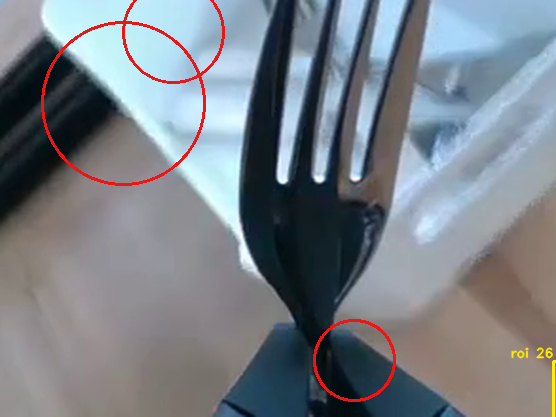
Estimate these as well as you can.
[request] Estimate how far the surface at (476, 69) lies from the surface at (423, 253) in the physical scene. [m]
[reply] 0.096 m
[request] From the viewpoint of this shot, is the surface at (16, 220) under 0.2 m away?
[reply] No
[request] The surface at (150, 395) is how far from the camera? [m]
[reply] 0.249 m
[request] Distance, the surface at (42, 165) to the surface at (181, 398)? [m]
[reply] 0.164 m
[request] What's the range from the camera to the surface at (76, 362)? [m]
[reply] 0.272 m
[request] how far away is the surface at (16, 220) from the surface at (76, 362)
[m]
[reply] 0.101 m
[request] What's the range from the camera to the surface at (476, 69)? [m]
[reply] 0.251 m
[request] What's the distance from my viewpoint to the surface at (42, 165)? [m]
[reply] 0.336 m
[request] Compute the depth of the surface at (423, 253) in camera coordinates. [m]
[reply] 0.194 m
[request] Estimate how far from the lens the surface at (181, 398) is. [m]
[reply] 0.242 m
